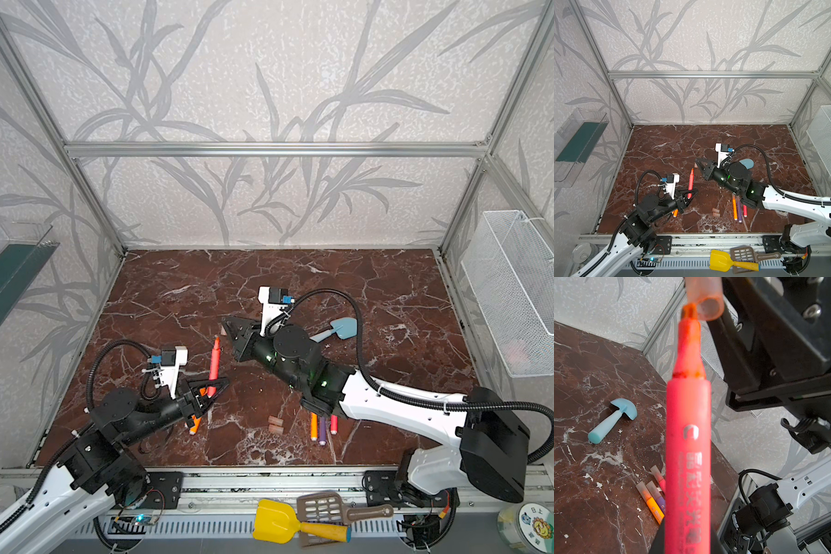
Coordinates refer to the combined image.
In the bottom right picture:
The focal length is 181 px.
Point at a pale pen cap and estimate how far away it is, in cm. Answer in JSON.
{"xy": [705, 289], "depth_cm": 7.1}
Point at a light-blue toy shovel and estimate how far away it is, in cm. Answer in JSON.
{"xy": [614, 419], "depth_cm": 40.4}
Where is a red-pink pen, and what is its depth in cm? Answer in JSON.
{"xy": [687, 457], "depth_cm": 5.6}
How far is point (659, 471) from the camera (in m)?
0.432
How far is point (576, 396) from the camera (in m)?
0.404
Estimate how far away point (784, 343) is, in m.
0.083
